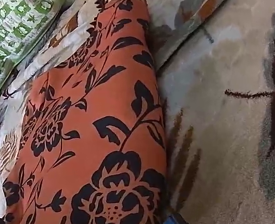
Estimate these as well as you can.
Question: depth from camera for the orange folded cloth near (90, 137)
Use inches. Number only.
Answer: 7.9

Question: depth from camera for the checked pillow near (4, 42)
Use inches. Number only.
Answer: 21.9

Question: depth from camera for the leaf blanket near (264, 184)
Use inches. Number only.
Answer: 5.2

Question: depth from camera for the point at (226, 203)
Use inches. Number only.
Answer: 5.7

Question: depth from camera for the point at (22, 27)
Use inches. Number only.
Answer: 21.2

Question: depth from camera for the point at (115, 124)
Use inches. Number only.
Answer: 7.2

